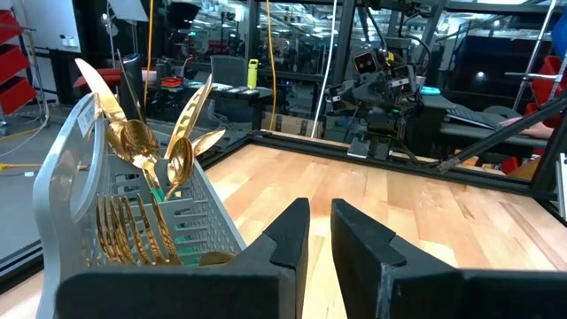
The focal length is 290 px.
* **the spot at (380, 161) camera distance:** 75.0 cm
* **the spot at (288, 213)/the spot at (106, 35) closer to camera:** the spot at (288, 213)
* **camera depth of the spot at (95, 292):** 3.5 cm
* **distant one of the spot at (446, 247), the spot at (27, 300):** the spot at (446, 247)
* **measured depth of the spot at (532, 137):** 95.0 cm
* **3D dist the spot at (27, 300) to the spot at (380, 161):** 70.1 cm
